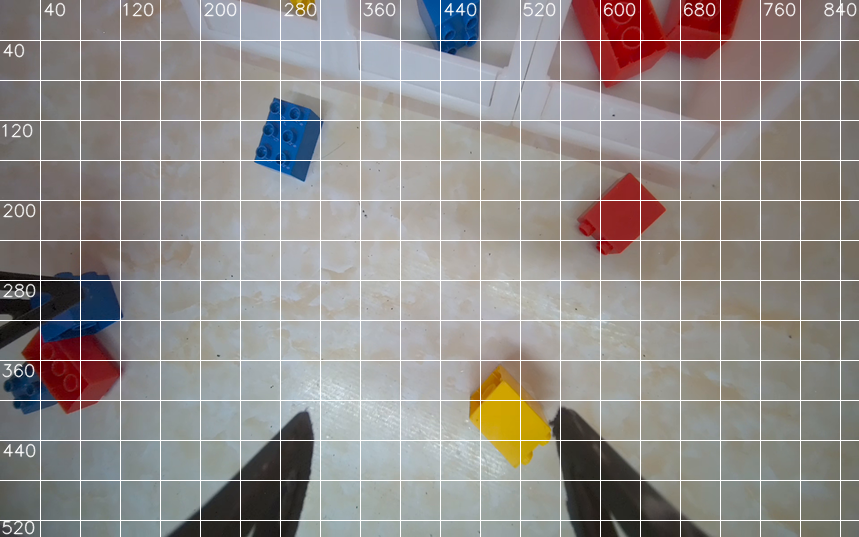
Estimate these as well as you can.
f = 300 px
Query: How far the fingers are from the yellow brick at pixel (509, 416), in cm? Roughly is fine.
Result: 11
